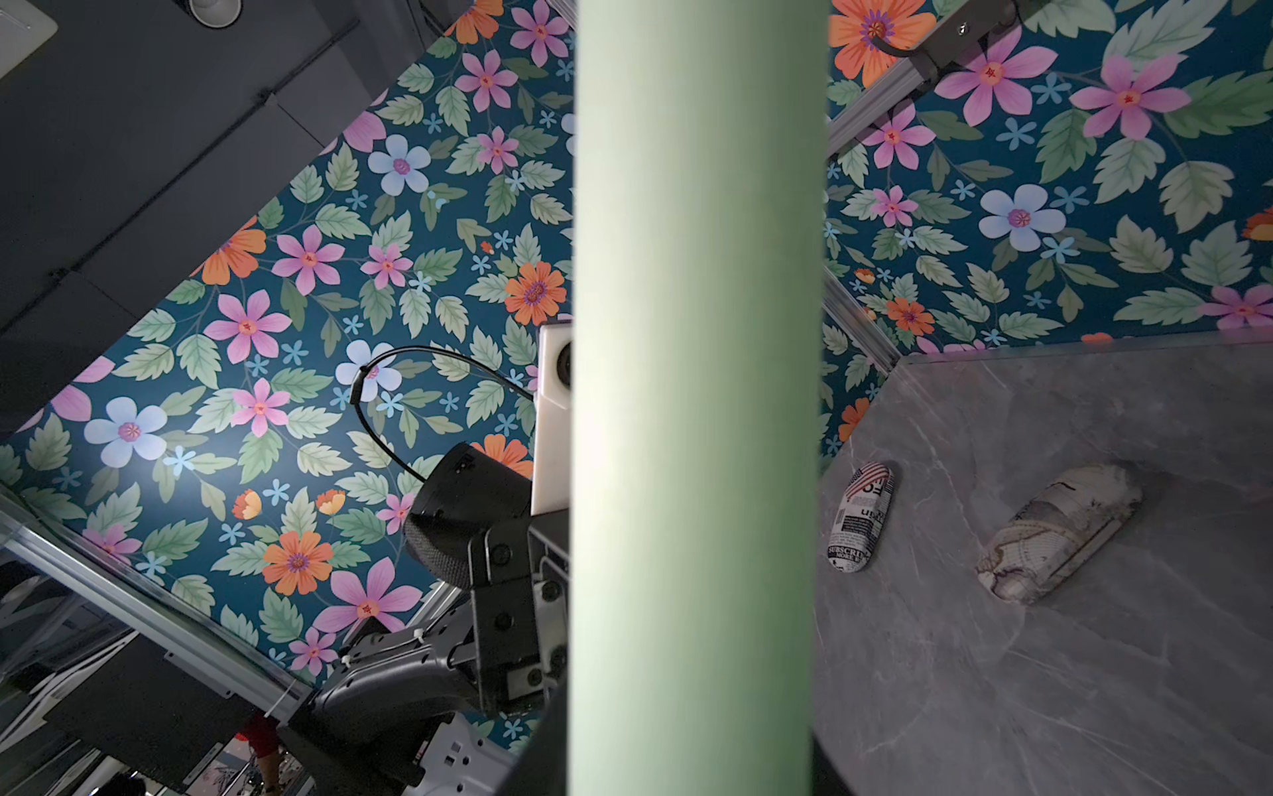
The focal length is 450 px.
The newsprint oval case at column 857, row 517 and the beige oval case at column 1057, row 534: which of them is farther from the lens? The newsprint oval case
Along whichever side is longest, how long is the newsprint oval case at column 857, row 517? 16.5 centimeters
